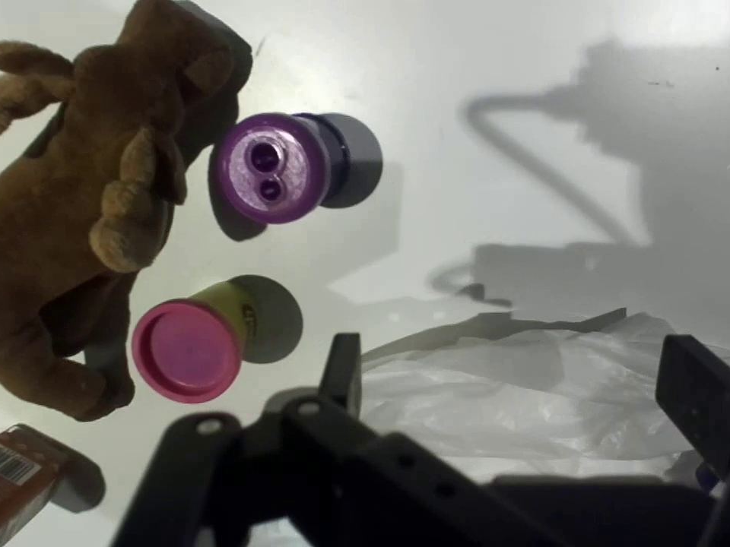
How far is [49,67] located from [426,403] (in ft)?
0.692

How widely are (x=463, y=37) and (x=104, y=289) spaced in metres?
0.222

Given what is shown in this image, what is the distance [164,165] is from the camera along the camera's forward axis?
0.788 ft

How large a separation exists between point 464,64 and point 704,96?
11.1 cm

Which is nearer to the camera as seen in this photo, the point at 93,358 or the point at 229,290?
the point at 229,290

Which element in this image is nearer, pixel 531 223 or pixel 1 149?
pixel 531 223

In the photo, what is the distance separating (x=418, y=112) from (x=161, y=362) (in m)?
0.171

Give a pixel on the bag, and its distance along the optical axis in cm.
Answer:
(465, 415), 26.3 cm

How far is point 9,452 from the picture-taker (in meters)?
0.339

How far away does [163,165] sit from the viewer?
240mm

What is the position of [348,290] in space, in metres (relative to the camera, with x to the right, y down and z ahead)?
(-0.008, 0.009, 0.301)

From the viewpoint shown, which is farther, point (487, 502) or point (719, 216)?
point (719, 216)

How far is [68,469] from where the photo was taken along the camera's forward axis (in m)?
0.365

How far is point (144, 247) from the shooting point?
0.750 feet

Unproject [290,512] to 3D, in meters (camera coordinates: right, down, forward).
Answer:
(-0.015, 0.050, 0.117)

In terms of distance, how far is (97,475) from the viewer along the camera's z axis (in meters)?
0.362

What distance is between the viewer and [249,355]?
12.64 inches

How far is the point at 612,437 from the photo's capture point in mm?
266
